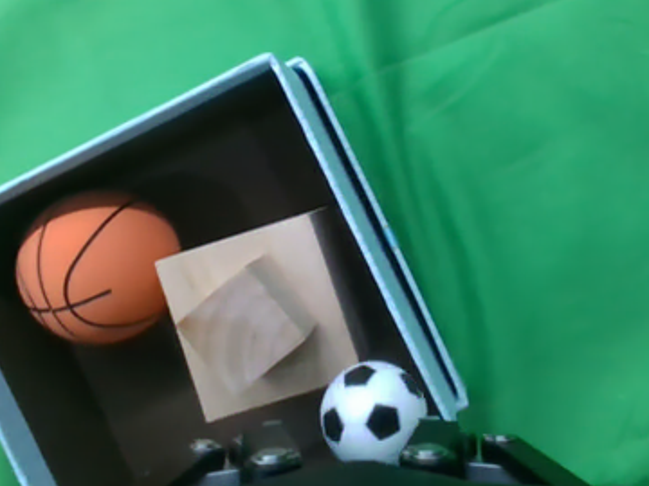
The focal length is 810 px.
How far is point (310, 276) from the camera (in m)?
0.281
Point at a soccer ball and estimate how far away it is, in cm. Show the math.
Pixel: (372, 409)
Edges: (321, 408), (423, 415)
Span in the image = sqrt((423 - 321)^2 + (415 - 408)^2) = 102 px
Real span: about 3.3 cm
Distance from the camera = focal length * real span / span in the image = 810 * 3.3 / 102 = 26.2 cm
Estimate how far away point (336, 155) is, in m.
0.316
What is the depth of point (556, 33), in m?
0.334
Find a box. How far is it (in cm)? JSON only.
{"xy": [237, 155], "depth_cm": 34.4}
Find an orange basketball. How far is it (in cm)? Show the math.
Pixel: (100, 236)
Edges: (77, 340), (112, 193)
Span in the image = sqrt((112 - 77)^2 + (340 - 193)^2) = 151 px
Real span: about 5.5 cm
Distance from the camera = focal length * real span / span in the image = 810 * 5.5 / 151 = 29.5 cm
